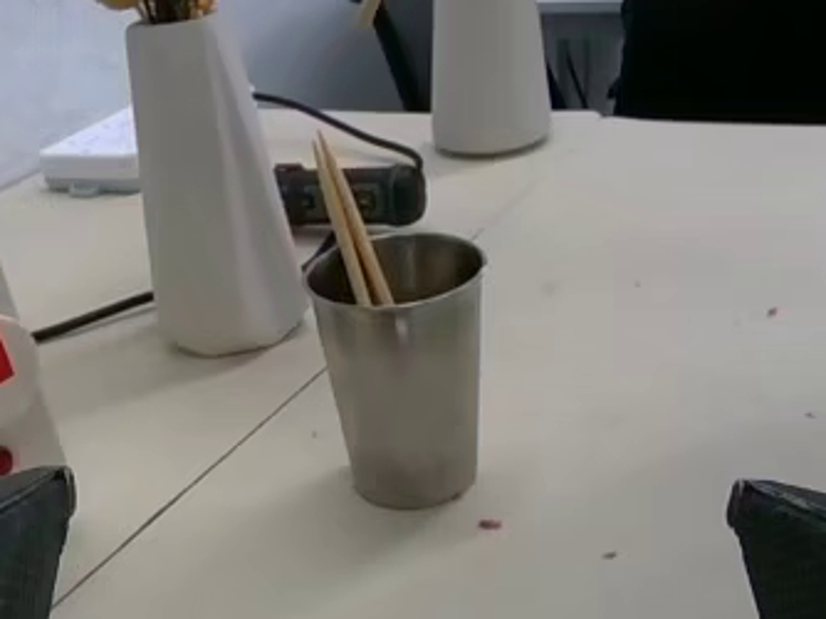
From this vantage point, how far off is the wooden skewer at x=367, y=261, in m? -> 0.363 m or so.
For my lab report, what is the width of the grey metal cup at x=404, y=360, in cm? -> Something like 5.5 cm.
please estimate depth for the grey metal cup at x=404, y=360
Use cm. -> The camera is 34.3 cm from the grey metal cup at x=404, y=360.
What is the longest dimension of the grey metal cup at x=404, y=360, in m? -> It measures roughly 0.104 m.
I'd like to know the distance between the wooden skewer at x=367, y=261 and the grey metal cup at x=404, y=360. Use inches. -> 1.8 in or so.
